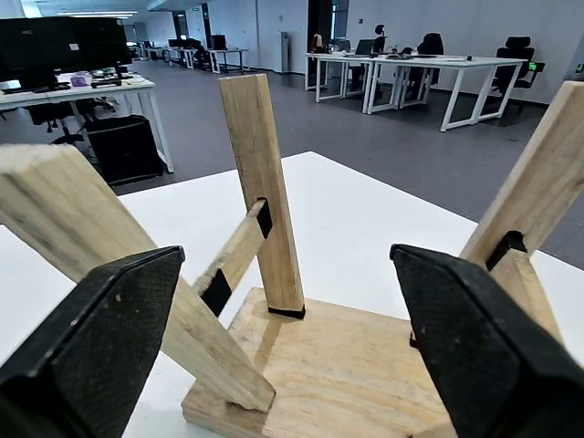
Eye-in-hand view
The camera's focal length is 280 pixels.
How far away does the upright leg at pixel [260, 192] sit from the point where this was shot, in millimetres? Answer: 202
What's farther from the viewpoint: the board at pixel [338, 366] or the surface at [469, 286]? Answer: board at pixel [338, 366]
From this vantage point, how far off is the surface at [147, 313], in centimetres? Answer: 7.8
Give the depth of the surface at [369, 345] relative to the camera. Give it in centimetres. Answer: 24.6
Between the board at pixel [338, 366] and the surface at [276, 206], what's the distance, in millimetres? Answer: 142
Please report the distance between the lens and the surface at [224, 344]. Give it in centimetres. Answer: 15.3
